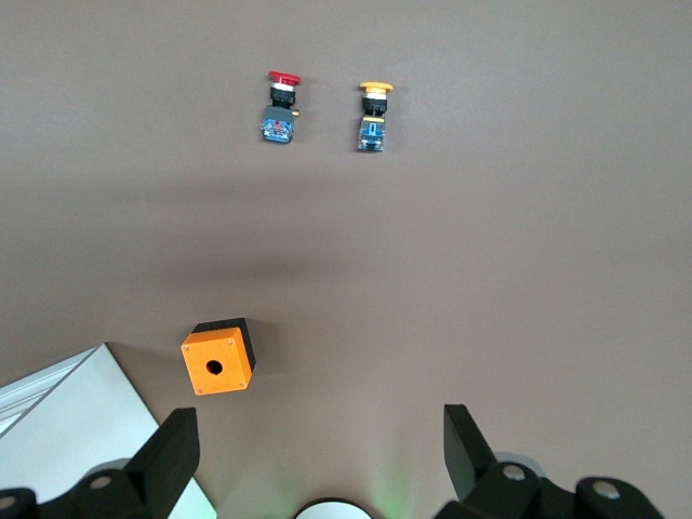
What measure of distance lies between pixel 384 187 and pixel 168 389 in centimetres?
44.1

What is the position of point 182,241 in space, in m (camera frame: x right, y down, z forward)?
(-0.224, -0.026, 0.562)

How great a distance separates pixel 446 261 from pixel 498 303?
0.102 metres

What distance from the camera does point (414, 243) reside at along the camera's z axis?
567mm

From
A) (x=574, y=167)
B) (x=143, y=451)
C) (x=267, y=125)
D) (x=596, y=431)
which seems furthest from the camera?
(x=596, y=431)

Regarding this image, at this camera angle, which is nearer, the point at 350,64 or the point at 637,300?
the point at 350,64

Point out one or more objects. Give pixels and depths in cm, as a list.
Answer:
- button [281, 106]: 49.2 cm

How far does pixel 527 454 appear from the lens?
0.676 meters

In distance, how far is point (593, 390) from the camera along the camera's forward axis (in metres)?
0.640

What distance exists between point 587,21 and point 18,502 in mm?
626

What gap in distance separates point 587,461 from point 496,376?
0.233m

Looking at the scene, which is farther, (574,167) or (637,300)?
(637,300)

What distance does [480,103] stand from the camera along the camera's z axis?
1.681 feet

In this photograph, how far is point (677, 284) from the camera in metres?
0.588

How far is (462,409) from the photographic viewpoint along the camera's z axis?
0.462 ft

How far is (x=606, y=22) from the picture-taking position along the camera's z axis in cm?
48.6

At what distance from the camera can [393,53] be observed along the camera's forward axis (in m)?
0.495

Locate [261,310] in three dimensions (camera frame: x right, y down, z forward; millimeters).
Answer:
(-124, 70, 594)
